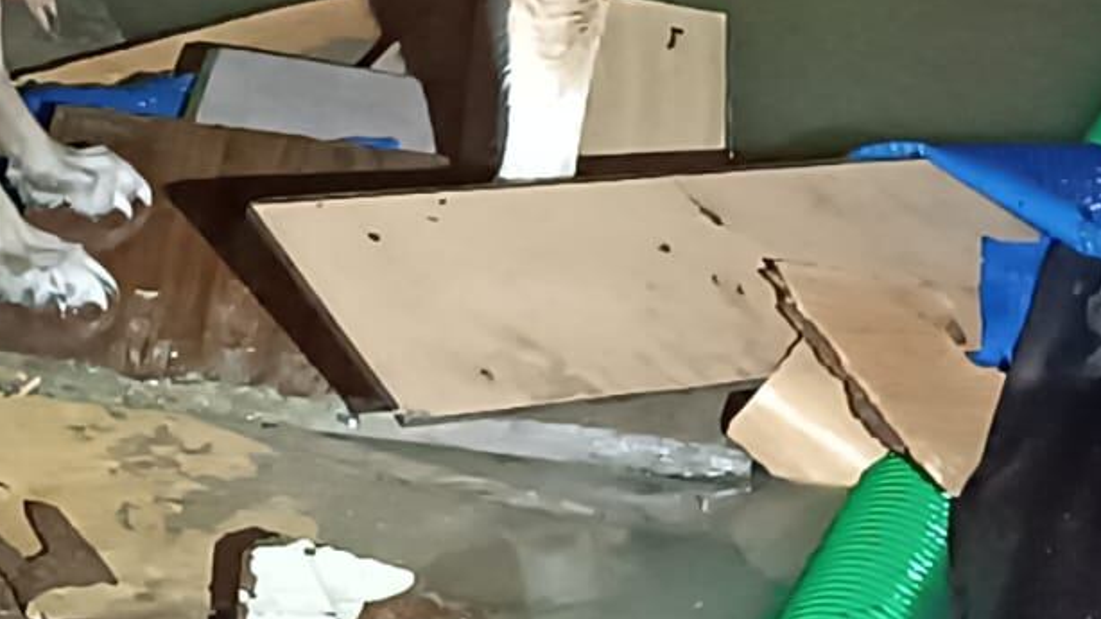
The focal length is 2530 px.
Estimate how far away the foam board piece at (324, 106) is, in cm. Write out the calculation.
Opposite edges: (190, 83), (431, 116)
Actual span ≈ 32.7 cm
Apparent span = sqrt((431 - 190)^2 + (116 - 83)^2) = 243 px
Distance = focal length * actual span / apparent span = 2530 * 32.7 / 243 = 340.5 cm
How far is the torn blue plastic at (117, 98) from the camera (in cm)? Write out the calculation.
Opposite edges: (21, 90), (190, 90)
Actual span ≈ 23.1 cm
Apparent span = 190 - 21 = 169 px
Distance = focal length * actual span / apparent span = 2530 * 23.1 / 169 = 345.8 cm
